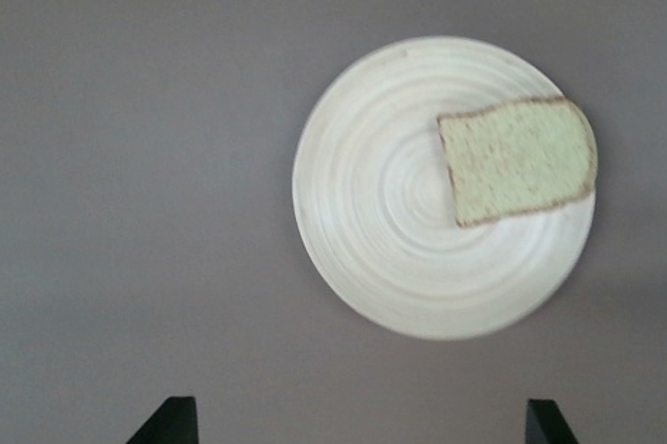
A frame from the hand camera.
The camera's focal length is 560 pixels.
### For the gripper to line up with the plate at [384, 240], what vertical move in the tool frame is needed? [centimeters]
Up by 0.4 cm

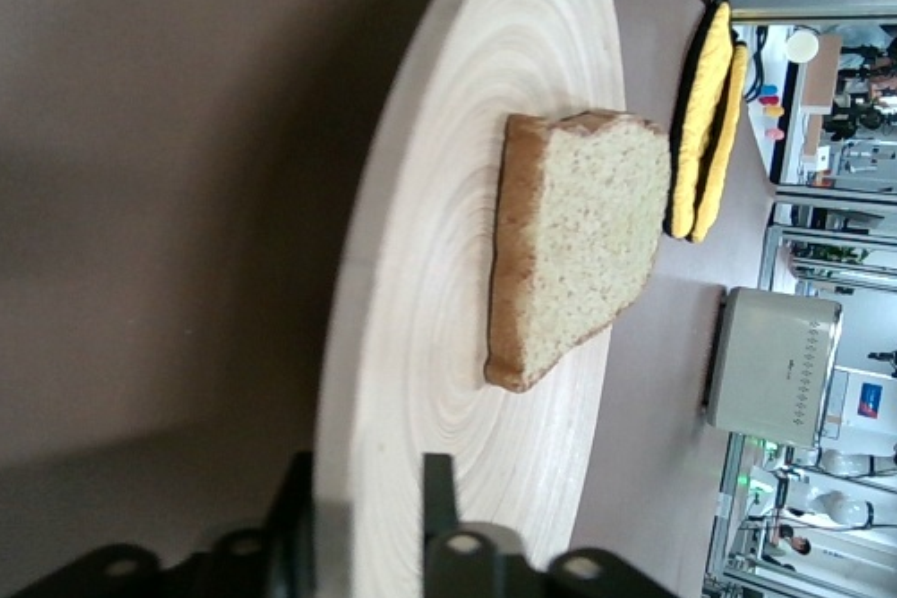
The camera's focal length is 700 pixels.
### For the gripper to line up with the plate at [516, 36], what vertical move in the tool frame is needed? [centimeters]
Up by 13.6 cm

